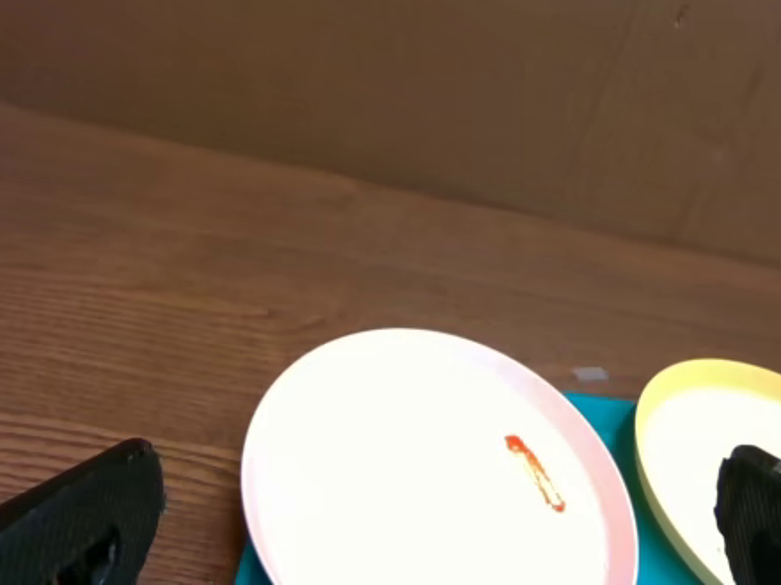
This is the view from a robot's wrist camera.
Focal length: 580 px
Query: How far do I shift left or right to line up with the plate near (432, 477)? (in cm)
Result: Something like 0.4 cm to the left.
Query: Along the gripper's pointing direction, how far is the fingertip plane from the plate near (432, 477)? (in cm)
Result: 13.8 cm ahead.
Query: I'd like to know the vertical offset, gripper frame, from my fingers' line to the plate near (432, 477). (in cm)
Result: 14.5 cm down in the tool frame.
